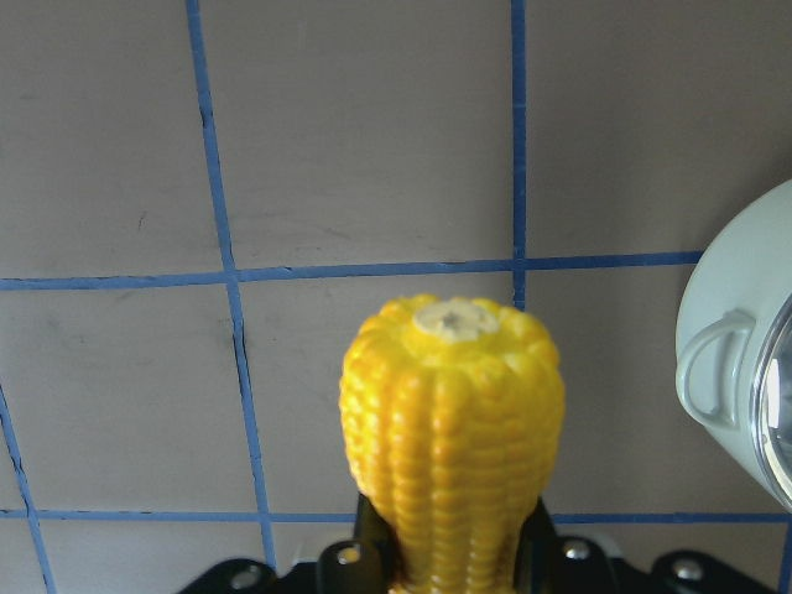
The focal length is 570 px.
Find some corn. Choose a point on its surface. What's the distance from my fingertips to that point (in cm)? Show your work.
Where the fingertips would meet: pixel (443, 504), depth ≈ 16.0 cm
Corn: pixel (452, 401), depth ≈ 10.7 cm
Forward = object depth − fingertip depth = 10.7 − 16.0 = -5.3 cm
Right of the fingertips ≈ -0.2 cm
Down from the fingertips ≈ -3.9 cm
Distance = √(forward² + right² + down²) = √((-5.3)² + (-0.2)² + (-3.9)²) = 6.6 cm
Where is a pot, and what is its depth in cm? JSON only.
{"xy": [735, 309], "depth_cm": 35.4}
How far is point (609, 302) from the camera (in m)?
0.462
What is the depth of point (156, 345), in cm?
50.8
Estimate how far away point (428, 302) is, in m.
0.130
